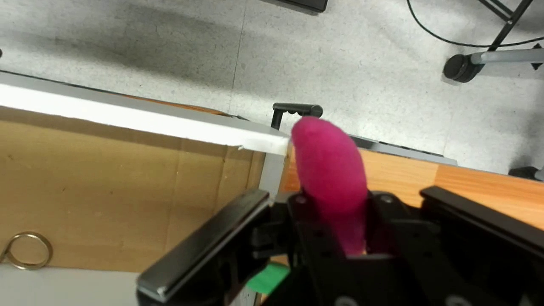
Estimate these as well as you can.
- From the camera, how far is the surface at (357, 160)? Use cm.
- About 14.3 cm.
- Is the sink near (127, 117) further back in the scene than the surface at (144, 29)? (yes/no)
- No.
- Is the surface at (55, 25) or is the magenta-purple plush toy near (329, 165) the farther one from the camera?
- The surface at (55, 25).
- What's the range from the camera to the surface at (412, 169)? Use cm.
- About 21.4 cm.
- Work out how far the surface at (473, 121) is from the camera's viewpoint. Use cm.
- About 91.0 cm.
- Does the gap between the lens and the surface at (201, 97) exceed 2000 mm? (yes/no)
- No.
